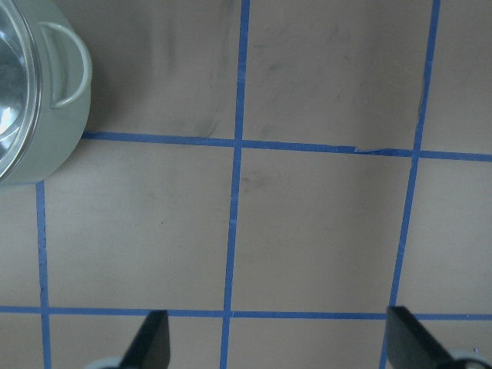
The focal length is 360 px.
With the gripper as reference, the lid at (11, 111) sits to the left.
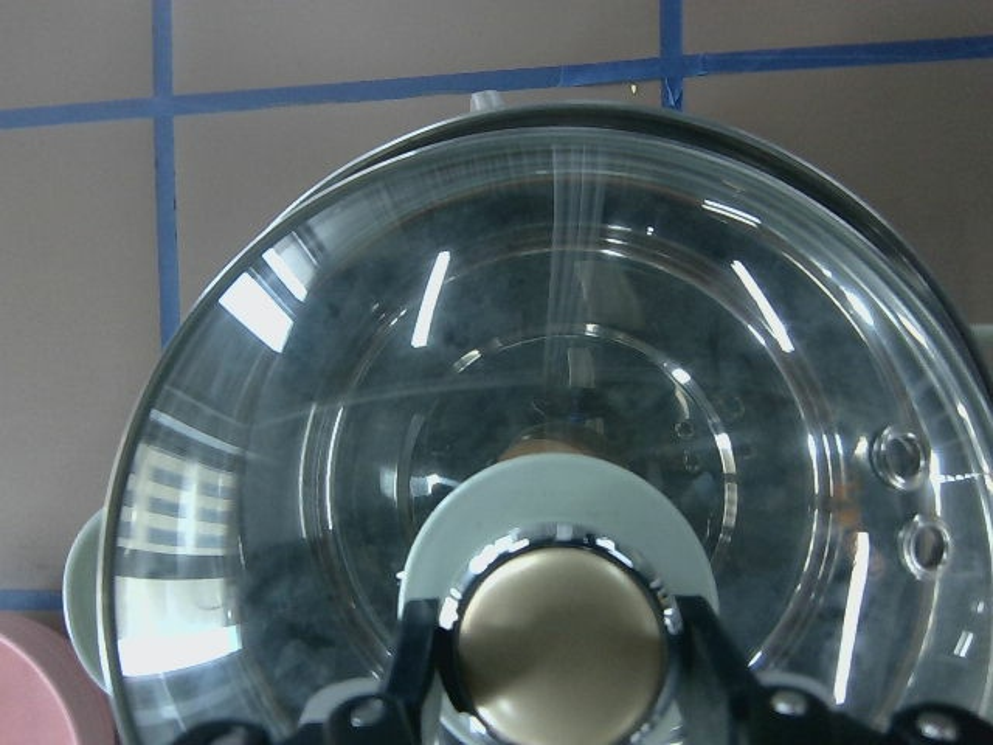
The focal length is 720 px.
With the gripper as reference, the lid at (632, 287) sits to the right.
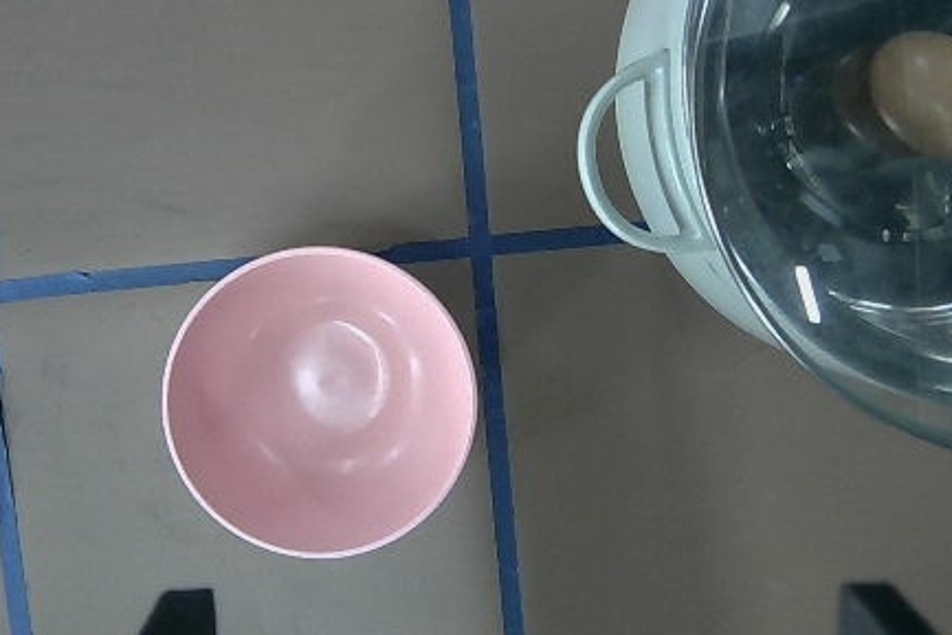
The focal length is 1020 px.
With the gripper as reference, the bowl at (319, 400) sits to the left.
